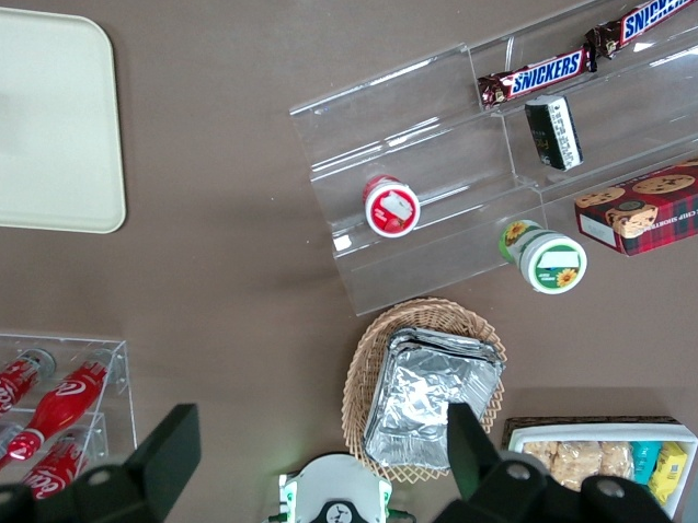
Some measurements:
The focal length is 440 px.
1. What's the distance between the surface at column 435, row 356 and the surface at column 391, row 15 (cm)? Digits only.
42.7
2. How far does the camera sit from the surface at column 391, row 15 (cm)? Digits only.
51.7
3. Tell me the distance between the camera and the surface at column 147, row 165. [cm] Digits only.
56.4
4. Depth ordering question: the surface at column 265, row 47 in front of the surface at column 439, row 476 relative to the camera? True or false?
true
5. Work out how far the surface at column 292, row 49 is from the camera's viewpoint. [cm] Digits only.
52.4
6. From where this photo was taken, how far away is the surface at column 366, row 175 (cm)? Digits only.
56.8
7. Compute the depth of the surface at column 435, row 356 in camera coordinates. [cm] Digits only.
57.4
